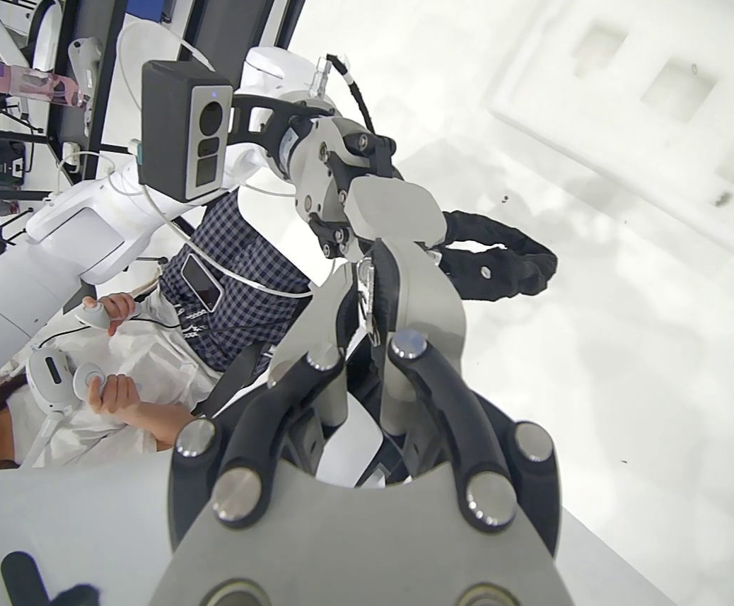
the white foam tray at 649,80 observed depth	11.4 inches
point-to-point distance point 623,117–the white foam tray at 649,80	1.7 inches
point 144,435 depth value	31.5 inches
distance camera to point 144,295	41.2 inches
point 483,206–point 144,435 distance	34.3 inches
point 483,206 range from camera	17.2 inches
point 720,461 depth (from camera)	13.9 inches
